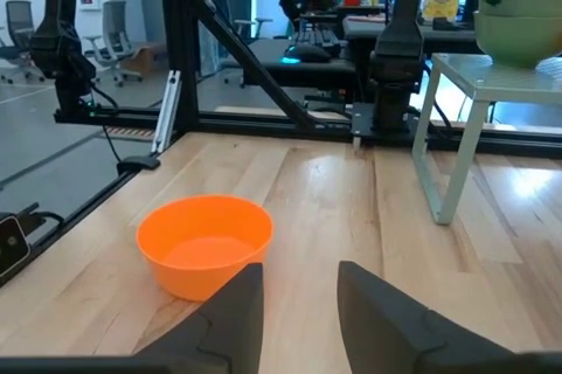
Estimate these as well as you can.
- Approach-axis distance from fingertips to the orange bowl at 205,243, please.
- The orange bowl at 205,243 is 256 mm ahead.
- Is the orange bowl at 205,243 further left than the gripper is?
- yes
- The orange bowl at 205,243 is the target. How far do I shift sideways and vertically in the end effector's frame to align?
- Shift 75 mm left and 109 mm down.
